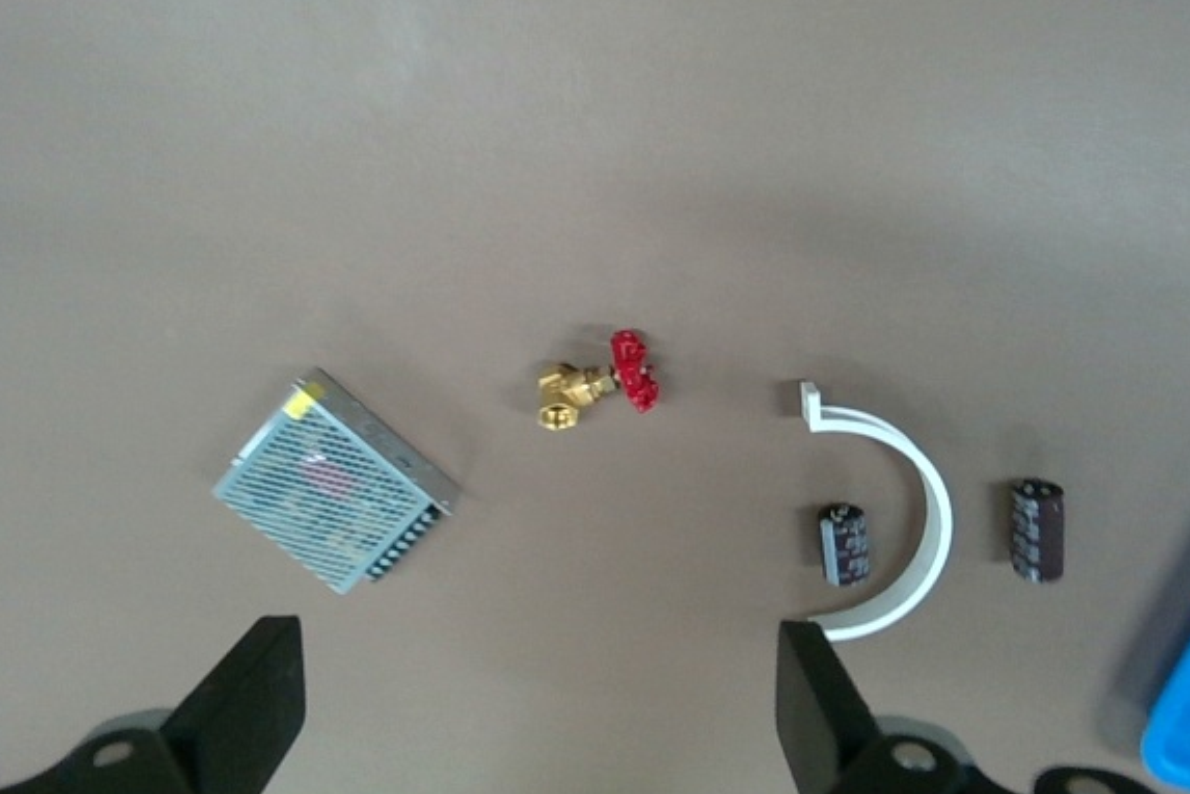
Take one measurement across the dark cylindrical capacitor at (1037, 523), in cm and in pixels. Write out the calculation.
Actual size: about 6.6 cm
Edges: (1035, 581), (1039, 481)
Apparent size = sqrt((1039 - 1035)^2 + (581 - 481)^2) = 100 px
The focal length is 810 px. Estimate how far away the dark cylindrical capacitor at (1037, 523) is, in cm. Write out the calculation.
Distance = focal length * actual size / apparent size = 810 * 6.6 / 100 = 53.5 cm
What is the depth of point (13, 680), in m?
0.612
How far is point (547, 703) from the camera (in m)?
0.598
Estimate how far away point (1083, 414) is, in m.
0.522
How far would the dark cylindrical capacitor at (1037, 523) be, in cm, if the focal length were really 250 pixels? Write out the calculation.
Distance = focal length * actual size / apparent size = 250 * 6.6 / 100 = 16.5 cm
